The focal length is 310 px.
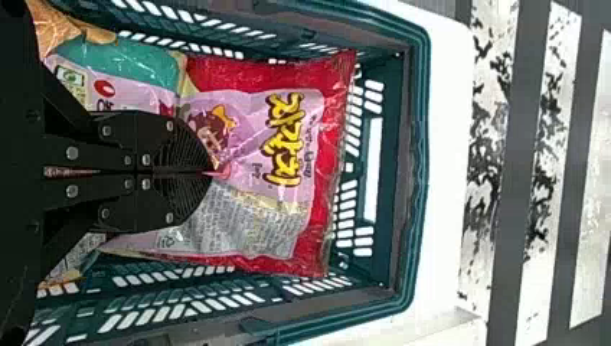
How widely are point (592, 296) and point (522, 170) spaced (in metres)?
1.556

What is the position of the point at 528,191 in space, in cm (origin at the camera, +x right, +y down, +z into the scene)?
(141.0, 12.4, 196.3)

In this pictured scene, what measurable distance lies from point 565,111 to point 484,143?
894mm

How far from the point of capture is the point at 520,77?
6.002 feet

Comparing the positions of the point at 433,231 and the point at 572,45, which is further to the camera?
the point at 572,45

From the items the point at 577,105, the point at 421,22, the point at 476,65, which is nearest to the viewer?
the point at 421,22

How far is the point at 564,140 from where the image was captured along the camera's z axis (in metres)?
2.124

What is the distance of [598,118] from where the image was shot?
2.327 metres

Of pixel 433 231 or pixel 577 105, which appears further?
pixel 577 105

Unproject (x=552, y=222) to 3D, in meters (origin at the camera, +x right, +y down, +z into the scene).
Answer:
(1.709, 0.355, 2.141)

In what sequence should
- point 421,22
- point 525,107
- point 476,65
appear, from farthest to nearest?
point 525,107 → point 476,65 → point 421,22

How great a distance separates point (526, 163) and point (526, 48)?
0.692 meters

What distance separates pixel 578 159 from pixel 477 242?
47.70 inches

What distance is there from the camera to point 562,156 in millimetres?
2129

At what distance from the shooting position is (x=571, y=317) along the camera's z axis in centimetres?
239.0

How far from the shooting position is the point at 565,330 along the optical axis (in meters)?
2.358

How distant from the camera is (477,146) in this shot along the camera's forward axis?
1.691 metres

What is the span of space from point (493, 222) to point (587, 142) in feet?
3.909

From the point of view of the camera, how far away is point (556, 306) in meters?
2.270

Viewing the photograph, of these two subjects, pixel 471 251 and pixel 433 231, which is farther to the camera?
pixel 471 251

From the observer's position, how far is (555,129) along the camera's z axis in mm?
2059

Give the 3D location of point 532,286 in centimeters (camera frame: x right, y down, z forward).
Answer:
(152.7, 77.3, 208.3)

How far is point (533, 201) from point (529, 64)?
0.860 metres
